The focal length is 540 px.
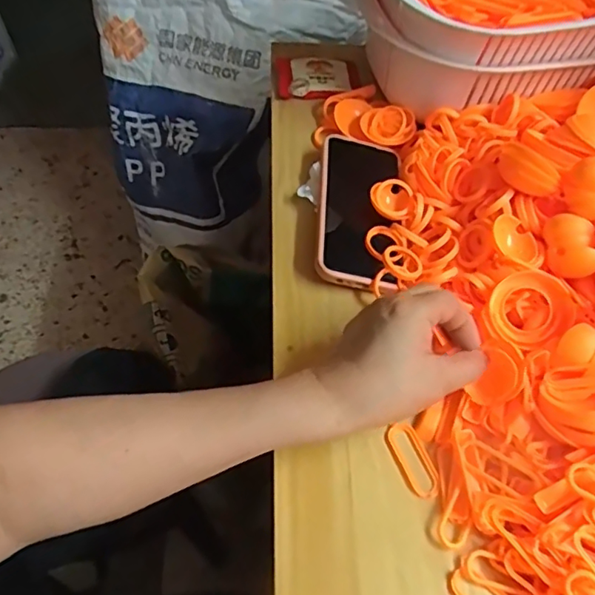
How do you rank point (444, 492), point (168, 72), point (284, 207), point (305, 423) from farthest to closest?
point (168, 72), point (284, 207), point (444, 492), point (305, 423)

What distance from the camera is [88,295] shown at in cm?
129.6

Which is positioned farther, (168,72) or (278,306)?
(168,72)

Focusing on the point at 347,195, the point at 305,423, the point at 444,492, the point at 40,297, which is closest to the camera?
the point at 305,423

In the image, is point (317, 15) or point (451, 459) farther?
point (317, 15)

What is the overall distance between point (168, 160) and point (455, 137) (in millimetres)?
593

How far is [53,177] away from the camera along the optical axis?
151.1 cm

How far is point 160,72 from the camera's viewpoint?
2.919ft

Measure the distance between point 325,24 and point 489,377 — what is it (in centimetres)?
65.9

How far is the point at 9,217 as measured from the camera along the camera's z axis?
141.0 cm

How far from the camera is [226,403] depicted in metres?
0.327

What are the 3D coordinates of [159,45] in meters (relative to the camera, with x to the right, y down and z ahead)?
(-0.221, -0.404, 0.868)

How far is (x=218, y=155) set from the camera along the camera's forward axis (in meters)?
0.921

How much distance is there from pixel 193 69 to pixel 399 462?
0.720 meters

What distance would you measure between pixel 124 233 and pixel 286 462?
3.752 ft

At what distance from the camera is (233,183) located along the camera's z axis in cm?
97.7

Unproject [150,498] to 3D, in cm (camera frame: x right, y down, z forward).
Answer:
(-9.2, 12.5, 33.7)

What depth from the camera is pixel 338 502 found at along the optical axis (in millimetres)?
369

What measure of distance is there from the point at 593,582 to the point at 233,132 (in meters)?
0.785

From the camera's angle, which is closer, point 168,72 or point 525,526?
point 525,526

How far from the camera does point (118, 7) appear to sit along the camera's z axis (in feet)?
2.806

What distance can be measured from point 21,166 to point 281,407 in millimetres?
1485

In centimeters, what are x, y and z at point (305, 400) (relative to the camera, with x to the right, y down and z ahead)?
(0.5, 6.3, 32.9)
